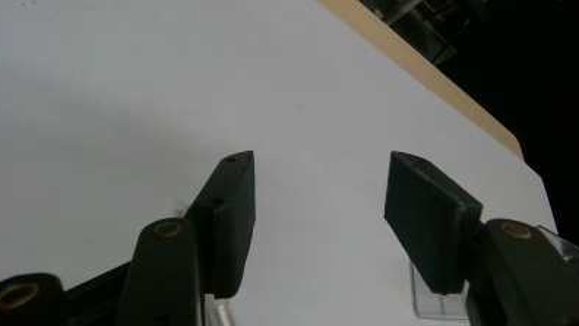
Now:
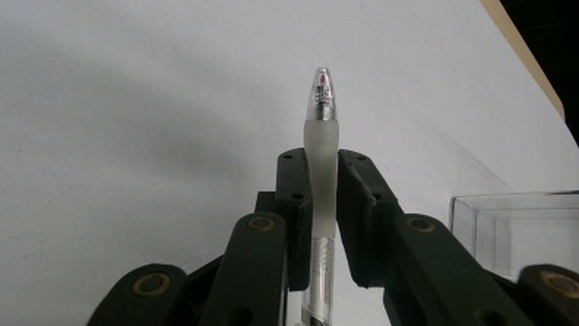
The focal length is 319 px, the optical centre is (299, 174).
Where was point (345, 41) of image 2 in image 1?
[288, 139]
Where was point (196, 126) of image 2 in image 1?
hidden
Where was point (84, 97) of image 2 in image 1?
[76, 231]
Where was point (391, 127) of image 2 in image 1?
[339, 201]
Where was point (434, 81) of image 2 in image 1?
[376, 152]
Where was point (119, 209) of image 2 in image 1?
hidden
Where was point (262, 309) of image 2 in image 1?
on the gripper
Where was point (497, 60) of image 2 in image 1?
[436, 120]
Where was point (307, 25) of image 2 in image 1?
[253, 135]
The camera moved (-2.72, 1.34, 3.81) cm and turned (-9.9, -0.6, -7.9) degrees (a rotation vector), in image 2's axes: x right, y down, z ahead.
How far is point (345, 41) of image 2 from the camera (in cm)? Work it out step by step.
In image 1: (288, 139)
Lens distortion: small
Corrected for the turn = (288, 139) rotated by (9.9, 0.6, 7.9) degrees = (300, 81)
Shift in x = 300 − 345 = -45 px
Pixels from centre = 300 − 299 = 1 px
Depth = (focal length × move right − pixels from centre × move ahead) / shift = (319 × (-2.72) − 1 × 3.81) / (-45) = (-867.68 − 3.81) / (-45) = -871.49 / (-45) = 19.4 cm
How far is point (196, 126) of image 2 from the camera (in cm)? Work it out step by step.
In image 1: hidden, so can't triangulate
Depth by eye ≈ 13.0 cm
